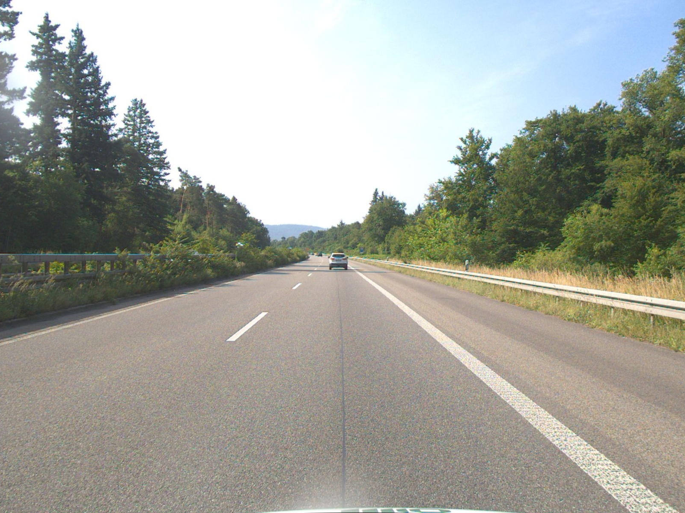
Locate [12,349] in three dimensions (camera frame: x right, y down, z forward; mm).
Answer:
(-5216, 1410, 11064)

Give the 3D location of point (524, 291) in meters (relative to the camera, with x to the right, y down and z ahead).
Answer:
(5.77, 1.06, 21.77)

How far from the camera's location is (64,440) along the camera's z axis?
5.83m

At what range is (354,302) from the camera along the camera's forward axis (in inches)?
875

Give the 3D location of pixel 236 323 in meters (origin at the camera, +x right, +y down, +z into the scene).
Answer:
(-2.37, 1.44, 15.59)

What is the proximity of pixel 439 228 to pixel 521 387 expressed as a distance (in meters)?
57.2

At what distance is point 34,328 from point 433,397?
9763 mm

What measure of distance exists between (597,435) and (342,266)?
5989cm

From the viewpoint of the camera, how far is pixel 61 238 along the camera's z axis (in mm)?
78899

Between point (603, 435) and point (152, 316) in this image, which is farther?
point (152, 316)

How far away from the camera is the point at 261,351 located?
36.4 ft

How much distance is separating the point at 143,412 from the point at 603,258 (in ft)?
162

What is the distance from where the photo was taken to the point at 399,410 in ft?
22.7

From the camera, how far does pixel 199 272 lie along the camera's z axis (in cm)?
3314

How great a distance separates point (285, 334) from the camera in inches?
531

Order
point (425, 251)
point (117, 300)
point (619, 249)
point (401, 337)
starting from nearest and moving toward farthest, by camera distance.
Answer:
point (401, 337)
point (117, 300)
point (619, 249)
point (425, 251)

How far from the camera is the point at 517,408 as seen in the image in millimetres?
7038

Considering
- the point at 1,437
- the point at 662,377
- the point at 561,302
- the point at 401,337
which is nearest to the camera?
the point at 1,437

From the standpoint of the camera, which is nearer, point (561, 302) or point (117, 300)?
point (561, 302)

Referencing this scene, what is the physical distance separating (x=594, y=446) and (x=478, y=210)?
225 feet

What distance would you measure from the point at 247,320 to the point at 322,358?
20.2ft

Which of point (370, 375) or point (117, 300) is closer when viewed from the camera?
point (370, 375)

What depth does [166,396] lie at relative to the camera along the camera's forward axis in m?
7.57
